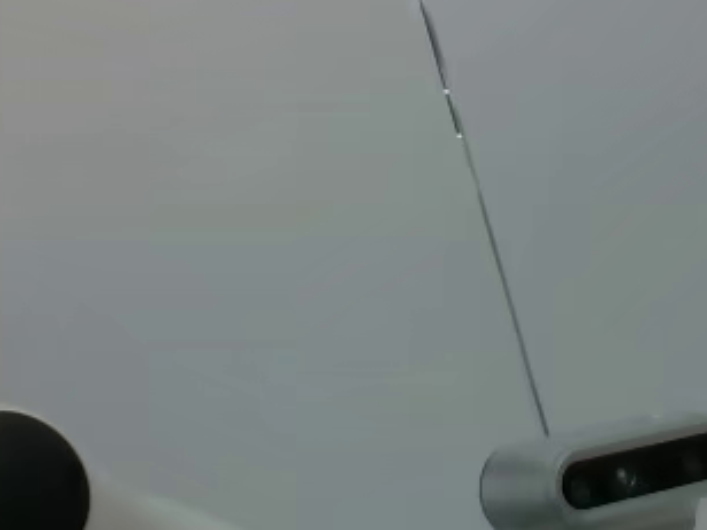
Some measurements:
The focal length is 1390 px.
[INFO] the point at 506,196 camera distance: 34 inches
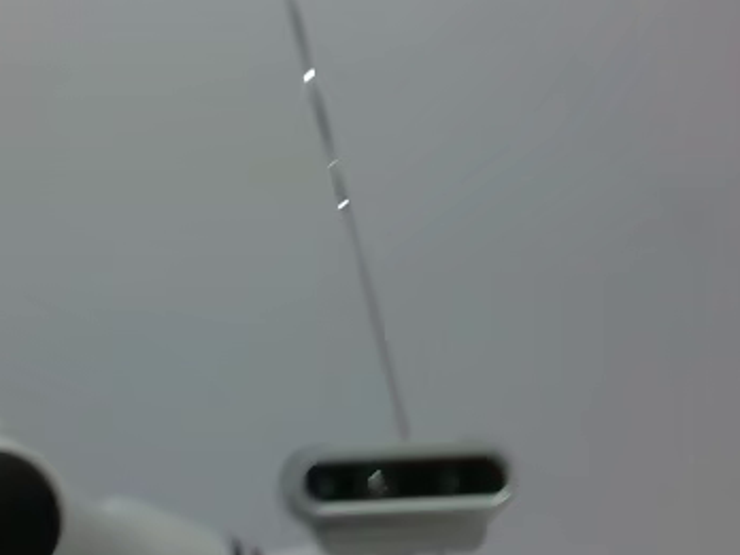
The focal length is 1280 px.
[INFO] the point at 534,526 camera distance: 34 inches
